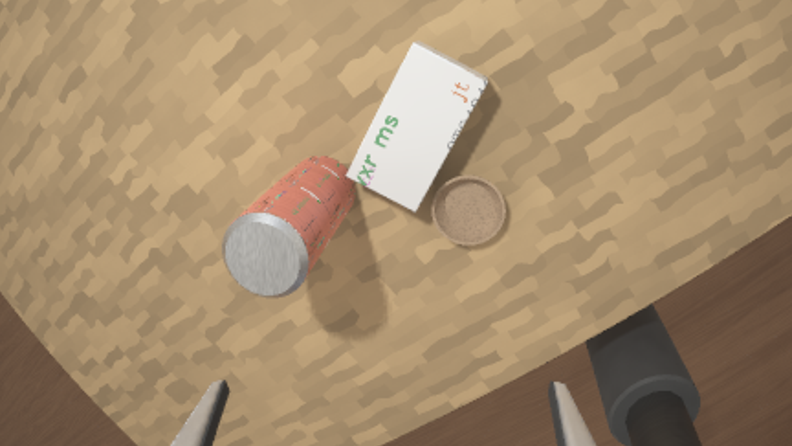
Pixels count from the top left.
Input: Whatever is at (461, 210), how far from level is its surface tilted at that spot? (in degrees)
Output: Roughly 0 degrees.
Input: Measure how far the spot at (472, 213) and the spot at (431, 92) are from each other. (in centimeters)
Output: Roughly 11 centimeters.
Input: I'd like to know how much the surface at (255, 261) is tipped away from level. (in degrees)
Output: Roughly 0 degrees.
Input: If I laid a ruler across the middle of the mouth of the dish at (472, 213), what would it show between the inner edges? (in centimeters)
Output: Roughly 5 centimeters.
